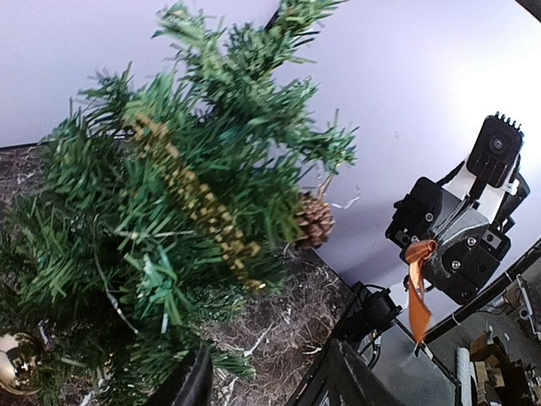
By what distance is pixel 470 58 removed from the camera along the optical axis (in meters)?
0.545

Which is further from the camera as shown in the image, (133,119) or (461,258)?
(461,258)

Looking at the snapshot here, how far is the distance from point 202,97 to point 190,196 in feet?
0.152

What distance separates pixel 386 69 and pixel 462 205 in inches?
25.05

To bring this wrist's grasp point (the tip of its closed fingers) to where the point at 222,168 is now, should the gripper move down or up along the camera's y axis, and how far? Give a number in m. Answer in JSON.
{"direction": "up", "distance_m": 0.070}

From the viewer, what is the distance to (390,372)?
0.606 meters

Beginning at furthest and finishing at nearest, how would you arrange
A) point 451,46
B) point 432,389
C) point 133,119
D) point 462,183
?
point 432,389 > point 451,46 > point 462,183 > point 133,119

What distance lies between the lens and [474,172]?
0.599ft

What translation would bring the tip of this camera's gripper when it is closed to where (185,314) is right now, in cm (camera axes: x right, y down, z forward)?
(-3.7, -0.6, 2.6)

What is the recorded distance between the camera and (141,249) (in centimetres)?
11.1

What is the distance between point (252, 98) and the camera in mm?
122

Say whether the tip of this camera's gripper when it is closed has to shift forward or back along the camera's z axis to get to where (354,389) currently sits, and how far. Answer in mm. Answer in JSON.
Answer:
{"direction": "back", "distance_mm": 30}

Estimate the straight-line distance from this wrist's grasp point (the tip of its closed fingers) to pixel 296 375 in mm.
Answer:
466

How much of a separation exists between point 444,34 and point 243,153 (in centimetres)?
77.5

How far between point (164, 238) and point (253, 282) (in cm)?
4.2

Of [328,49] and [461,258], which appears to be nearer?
[461,258]

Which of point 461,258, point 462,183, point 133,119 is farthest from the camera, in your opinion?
point 462,183

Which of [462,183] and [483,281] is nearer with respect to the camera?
[483,281]

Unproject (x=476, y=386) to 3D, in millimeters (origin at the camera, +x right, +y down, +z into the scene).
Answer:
(2196, 1870, 2008)

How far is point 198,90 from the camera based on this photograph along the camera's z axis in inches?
4.80

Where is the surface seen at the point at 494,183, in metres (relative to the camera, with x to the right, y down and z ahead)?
(0.176, -0.016, 0.171)

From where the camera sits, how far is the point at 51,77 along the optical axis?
1.429ft

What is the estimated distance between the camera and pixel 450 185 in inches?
8.60

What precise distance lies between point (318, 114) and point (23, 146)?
76.7cm

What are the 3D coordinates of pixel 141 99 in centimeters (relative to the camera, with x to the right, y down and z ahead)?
(-5.1, -4.4, 11.0)

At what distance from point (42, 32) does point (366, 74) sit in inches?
30.29

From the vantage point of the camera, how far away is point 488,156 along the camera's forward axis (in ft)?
0.564
